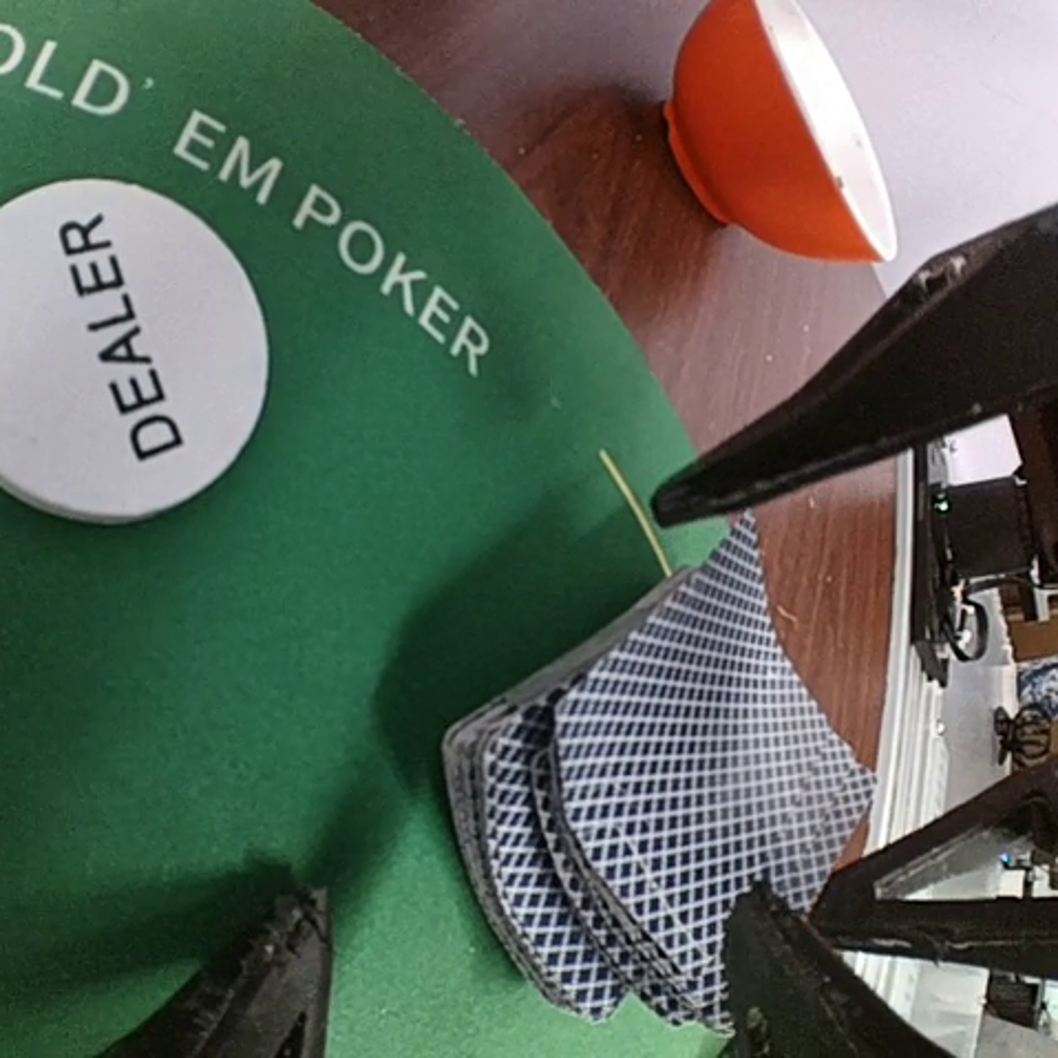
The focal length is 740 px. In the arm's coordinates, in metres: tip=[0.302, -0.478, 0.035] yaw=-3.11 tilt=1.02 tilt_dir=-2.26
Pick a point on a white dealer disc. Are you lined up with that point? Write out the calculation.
White dealer disc: at (98, 356)
Going straight down, the gripper lands at: (417, 902)
Error right in the picture: about -0.061 m
Error up in the picture: about 0.071 m
Picture right, in the arm's axes = (cos(yaw), sin(yaw)) = (cos(-3.11), sin(-3.11)) = (-1.000, -0.032)
Picture up, in the arm's axes = (-sin(yaw), cos(yaw)) = (0.032, -1.000)
Move = error right * picture right + error up * picture up = -0.061 * (-1.000, -0.032) + 0.071 * (0.032, -1.000) = (0.063, -0.069) m
Target = tip + move = (0.302, -0.478) + (0.063, -0.069) = (0.365, -0.547) m
Distance to move = sqrt(0.063^2 + (-0.069)^2) = 0.093 m
Lined up (within 0.02 m)? 0.093 >= 0.02, so no
